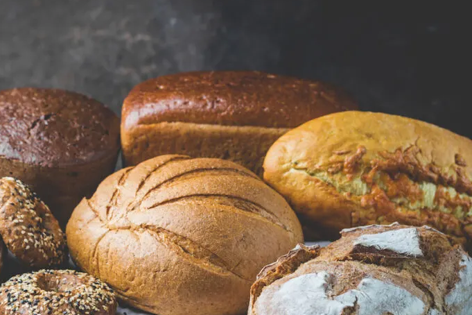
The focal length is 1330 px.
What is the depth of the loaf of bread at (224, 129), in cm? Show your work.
Edge pixels: (126, 95), (356, 108)
Physical span ≈ 20.3 cm
Span in the image = √((356 - 126)² + (108 - 95)²) = 230 px
Distance = focal length · physical span / span in the image = 1330 · 20.3 / 230 = 117.4 cm
